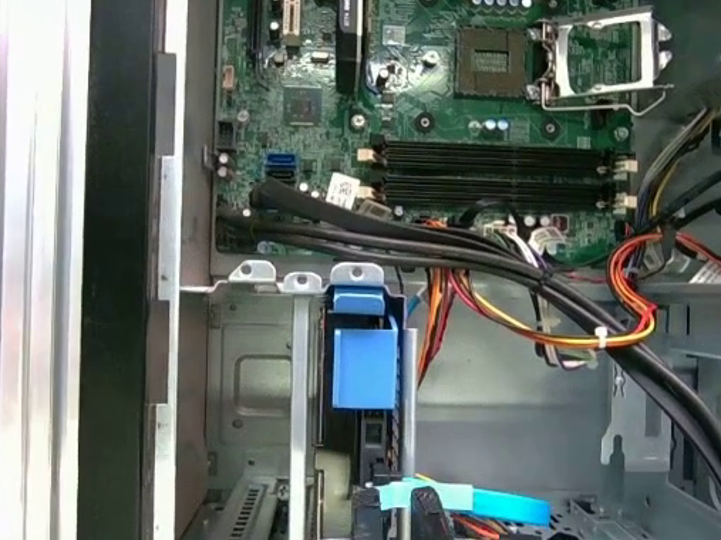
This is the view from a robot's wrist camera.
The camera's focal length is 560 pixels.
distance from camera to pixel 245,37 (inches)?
12.9

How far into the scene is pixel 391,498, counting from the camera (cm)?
17.5

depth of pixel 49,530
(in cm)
32.9

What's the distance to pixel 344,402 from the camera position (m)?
0.184

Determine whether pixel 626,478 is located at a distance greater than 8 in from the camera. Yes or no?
Yes.

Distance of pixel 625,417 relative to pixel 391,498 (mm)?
170

